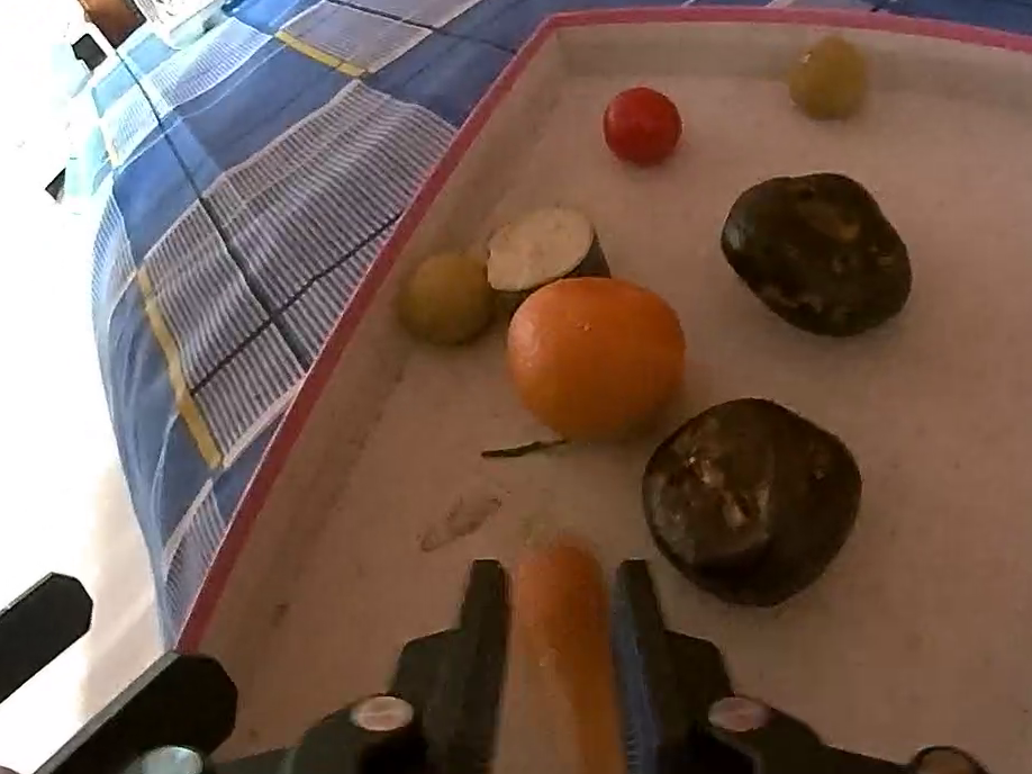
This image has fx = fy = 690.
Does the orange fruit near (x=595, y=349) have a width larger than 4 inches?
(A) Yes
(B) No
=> (B)
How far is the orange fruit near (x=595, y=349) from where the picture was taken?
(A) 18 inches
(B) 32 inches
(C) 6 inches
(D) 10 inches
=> (C)
